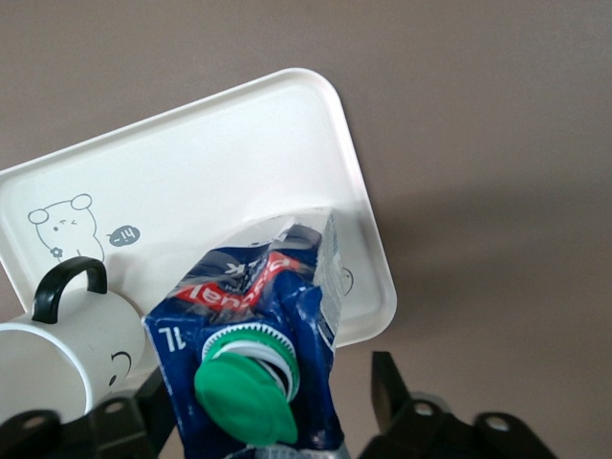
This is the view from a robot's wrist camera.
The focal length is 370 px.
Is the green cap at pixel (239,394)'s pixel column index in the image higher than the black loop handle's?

yes

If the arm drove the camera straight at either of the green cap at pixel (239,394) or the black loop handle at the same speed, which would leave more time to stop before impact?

the black loop handle

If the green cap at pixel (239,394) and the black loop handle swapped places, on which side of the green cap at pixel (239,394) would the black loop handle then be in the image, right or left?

right

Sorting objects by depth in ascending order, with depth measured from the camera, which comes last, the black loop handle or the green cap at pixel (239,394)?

the black loop handle

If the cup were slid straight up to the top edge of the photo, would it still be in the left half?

yes

